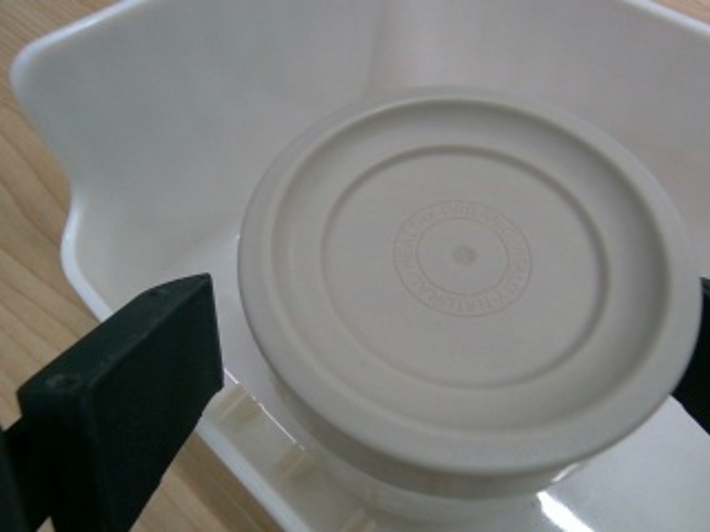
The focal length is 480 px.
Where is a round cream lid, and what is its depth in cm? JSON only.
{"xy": [469, 282], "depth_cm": 8.6}
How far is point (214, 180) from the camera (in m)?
0.17
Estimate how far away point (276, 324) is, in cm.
7.5
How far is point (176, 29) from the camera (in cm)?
13.1
